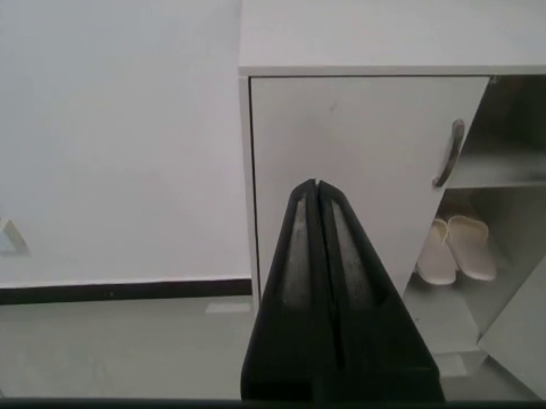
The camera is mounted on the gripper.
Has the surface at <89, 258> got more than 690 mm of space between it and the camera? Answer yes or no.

yes

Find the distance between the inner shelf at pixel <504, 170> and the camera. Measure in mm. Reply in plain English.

About 567 mm from the camera.

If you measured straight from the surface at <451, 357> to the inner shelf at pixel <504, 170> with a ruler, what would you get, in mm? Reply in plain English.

The distance is about 526 mm.

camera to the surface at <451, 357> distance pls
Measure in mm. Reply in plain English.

About 878 mm from the camera.

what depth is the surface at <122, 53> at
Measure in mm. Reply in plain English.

It's about 598 mm away.

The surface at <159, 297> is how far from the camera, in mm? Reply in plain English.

About 1016 mm.

